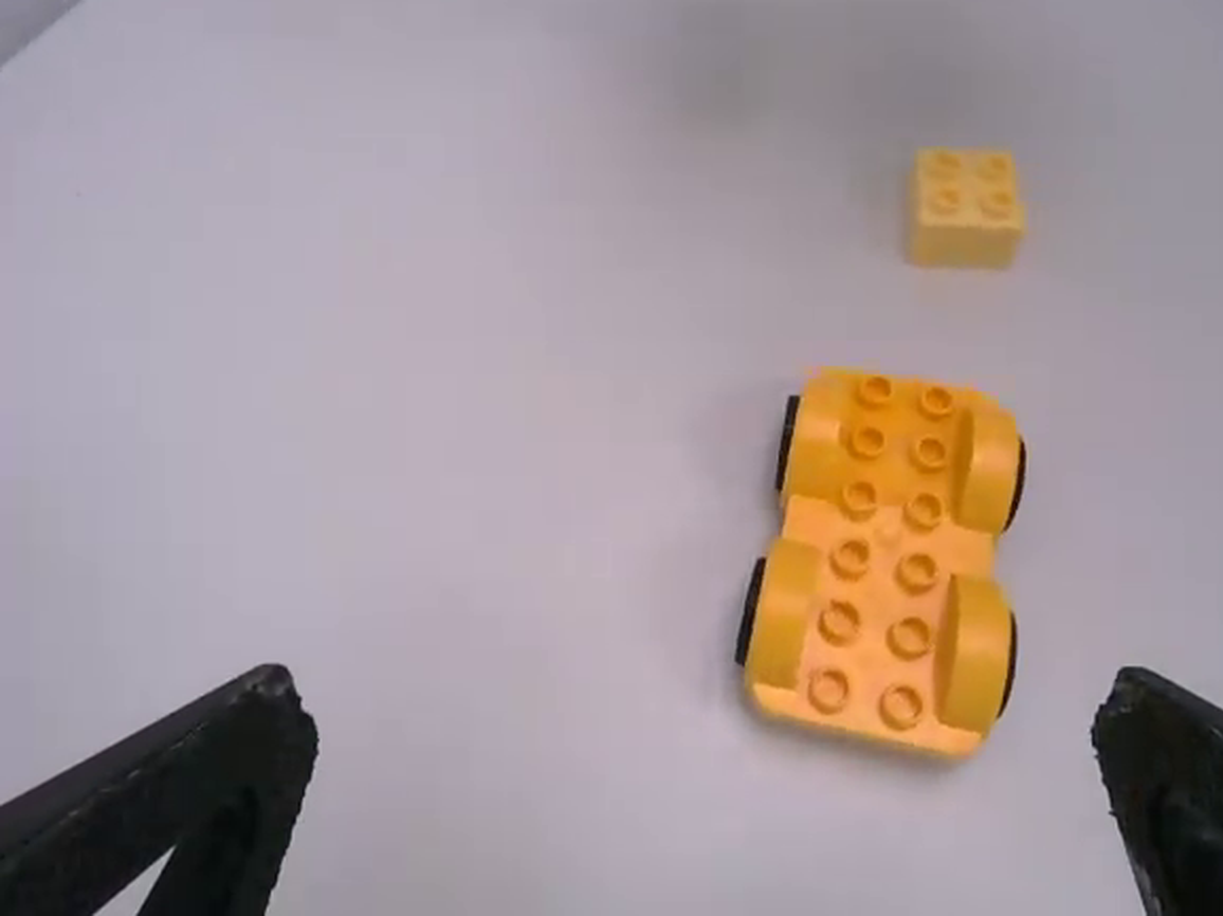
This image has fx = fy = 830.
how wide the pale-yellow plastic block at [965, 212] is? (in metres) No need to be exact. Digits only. 0.03
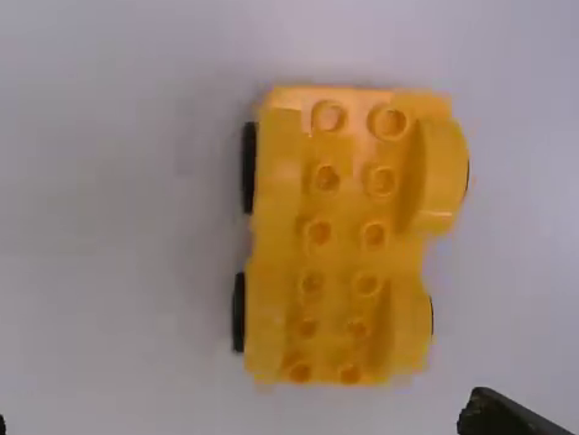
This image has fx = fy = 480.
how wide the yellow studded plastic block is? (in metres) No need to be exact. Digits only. 0.05
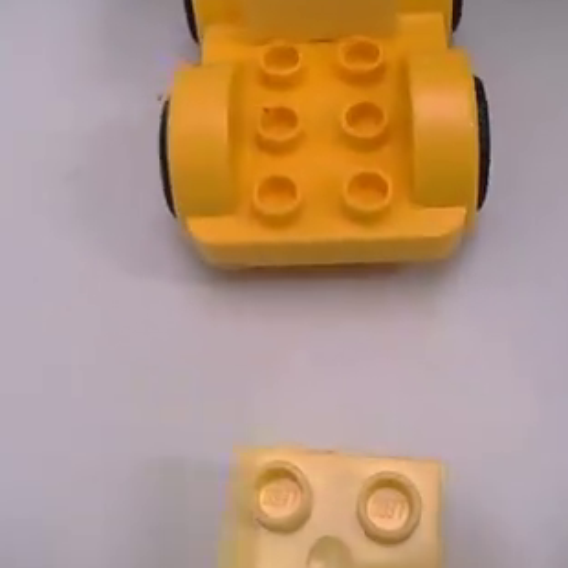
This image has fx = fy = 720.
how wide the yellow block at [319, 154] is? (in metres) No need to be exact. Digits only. 0.05
